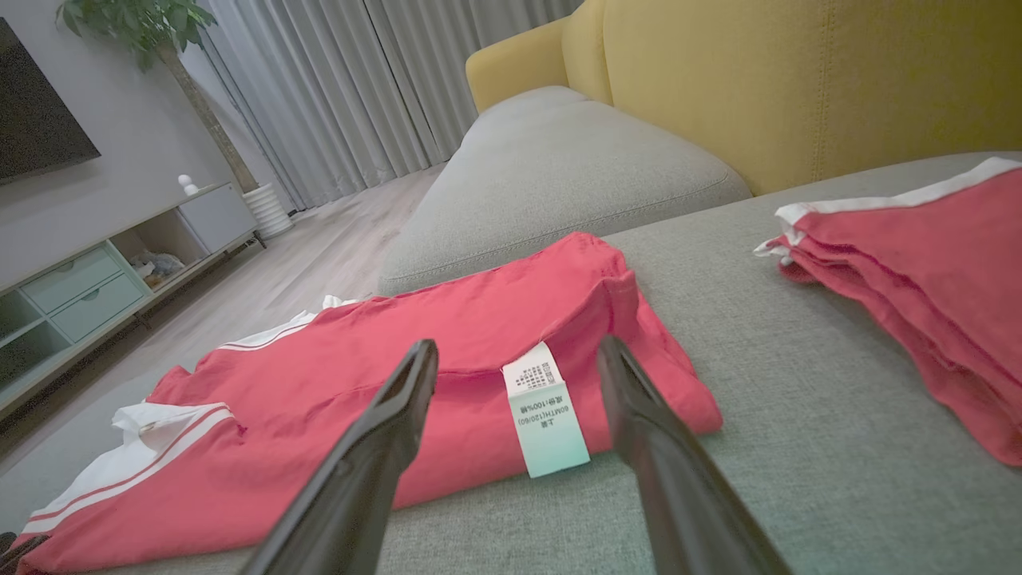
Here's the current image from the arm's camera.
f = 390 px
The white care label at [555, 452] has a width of 1.0 inches.
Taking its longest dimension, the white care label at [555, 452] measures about 2.2 inches.
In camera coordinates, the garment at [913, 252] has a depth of 6.3 inches.
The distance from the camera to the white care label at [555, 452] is 6.2 inches.
